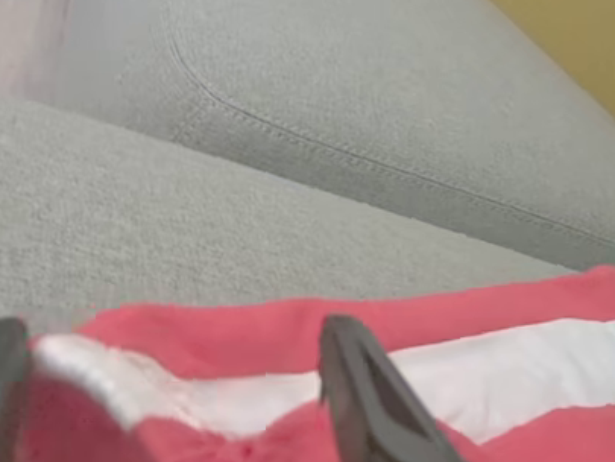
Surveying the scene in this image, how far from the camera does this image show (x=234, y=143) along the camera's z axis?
1.559 feet

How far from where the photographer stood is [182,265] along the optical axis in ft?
0.735

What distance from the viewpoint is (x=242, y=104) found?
482 mm

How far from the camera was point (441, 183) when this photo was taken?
1.757 ft

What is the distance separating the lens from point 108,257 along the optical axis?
20.9 cm

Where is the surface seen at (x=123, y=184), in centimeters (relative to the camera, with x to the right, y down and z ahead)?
(-6.3, -1.6, 25.1)

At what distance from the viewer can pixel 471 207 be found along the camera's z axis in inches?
21.46

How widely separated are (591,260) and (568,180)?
0.209ft

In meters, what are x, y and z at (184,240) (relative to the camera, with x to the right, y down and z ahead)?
(-0.039, 0.003, 0.235)

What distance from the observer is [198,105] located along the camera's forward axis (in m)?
0.479

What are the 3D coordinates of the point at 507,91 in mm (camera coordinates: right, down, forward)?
(163, -115, 670)

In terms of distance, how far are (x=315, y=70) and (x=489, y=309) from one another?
316 millimetres

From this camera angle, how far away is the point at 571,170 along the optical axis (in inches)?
24.48

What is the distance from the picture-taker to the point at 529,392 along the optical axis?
0.711ft
